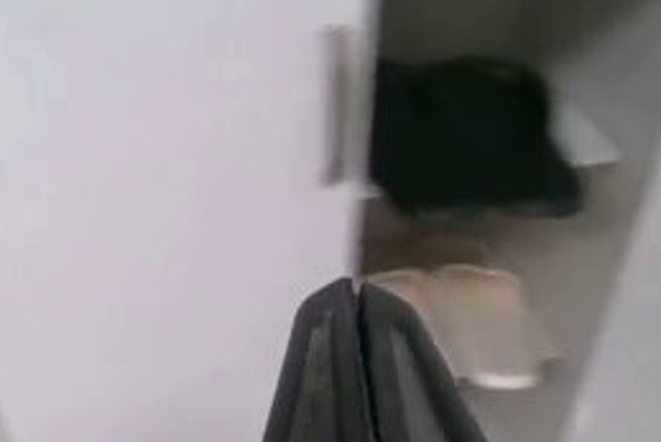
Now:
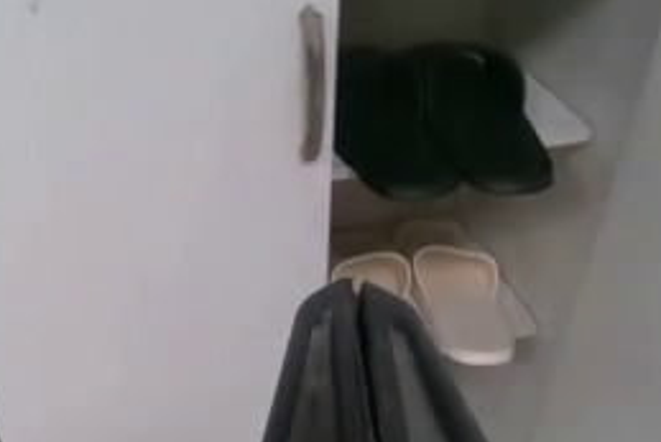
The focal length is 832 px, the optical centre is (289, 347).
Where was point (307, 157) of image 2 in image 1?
[331, 174]
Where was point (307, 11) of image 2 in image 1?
[329, 29]
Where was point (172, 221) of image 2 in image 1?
[192, 241]
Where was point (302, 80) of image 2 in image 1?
[329, 99]
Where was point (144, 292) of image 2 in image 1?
[161, 314]
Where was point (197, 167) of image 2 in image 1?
[219, 187]
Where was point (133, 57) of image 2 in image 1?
[156, 75]
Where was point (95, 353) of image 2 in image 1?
[110, 375]
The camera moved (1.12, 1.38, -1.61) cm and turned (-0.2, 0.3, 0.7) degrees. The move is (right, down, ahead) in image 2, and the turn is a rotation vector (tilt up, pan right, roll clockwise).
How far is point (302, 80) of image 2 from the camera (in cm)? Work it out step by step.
Same point in image 1: (329, 99)
Lens distortion: small
With the camera's turn undone = (329, 99) rotated by (0.2, -0.3, -0.7) degrees = (322, 95)
Disparity in x = 322 − 302 = 20 px
Pixels from centre = 322 − 289 = 33 px
Depth = (focal length × move right − pixels from centre × move ahead) ÷ disparity = (832 × 1.12 − 33 × (-1.61)) ÷ 20 = (931.84 − (-53.13)) ÷ 20 = 984.97 ÷ 20 = 49.2 cm
